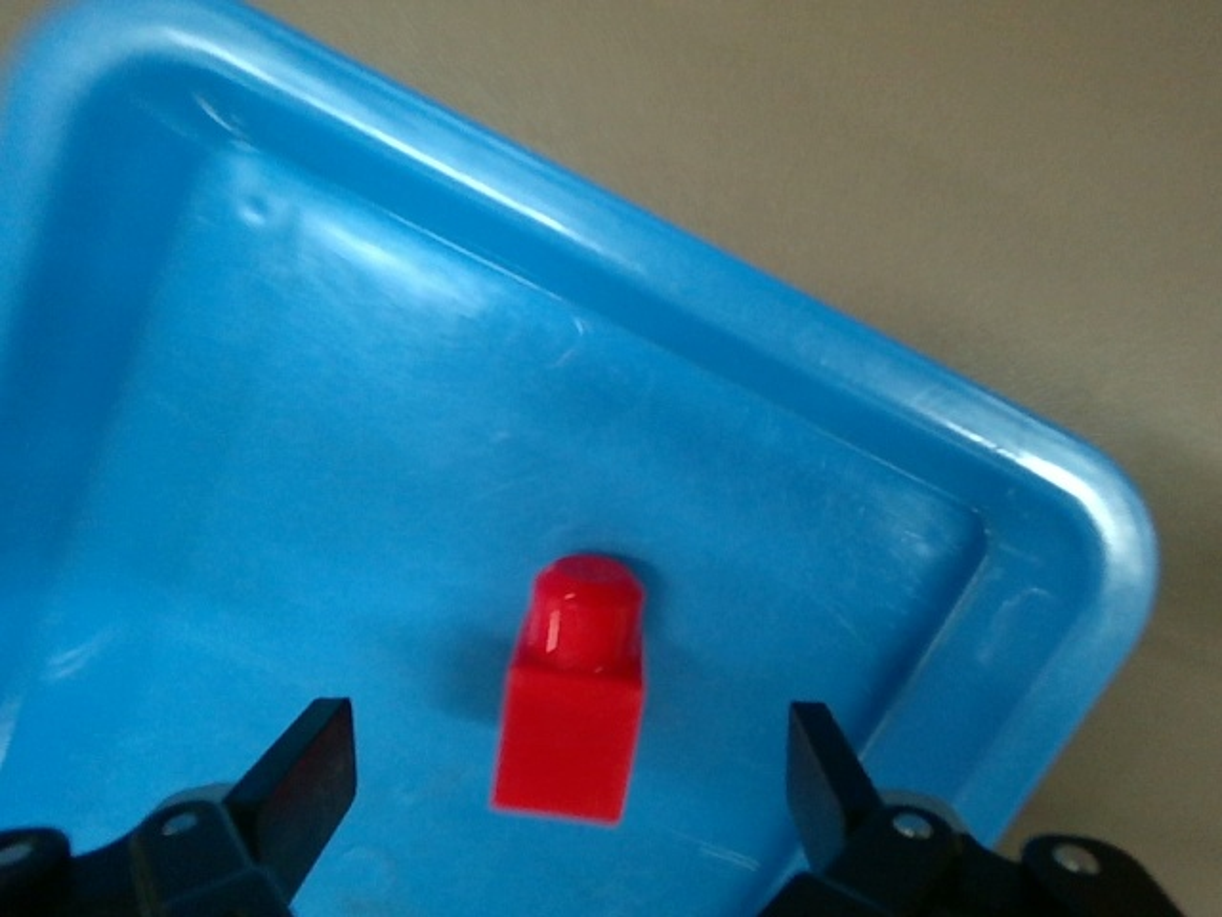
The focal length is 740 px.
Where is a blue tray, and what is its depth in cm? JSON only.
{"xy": [287, 383], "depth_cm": 18.1}
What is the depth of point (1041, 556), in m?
0.174
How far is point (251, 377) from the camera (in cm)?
18.0
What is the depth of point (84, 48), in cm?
13.6
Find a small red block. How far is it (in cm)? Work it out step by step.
Location: (573, 698)
Edge pixels: (557, 815), (594, 555)
Apparent size = sqrt((594 - 557)**2 + (815 - 555)**2) = 263 px
True size ~ 6.2 cm
Depth = focal length * true size / apparent size = 740 * 6.2 / 263 = 17.4 cm
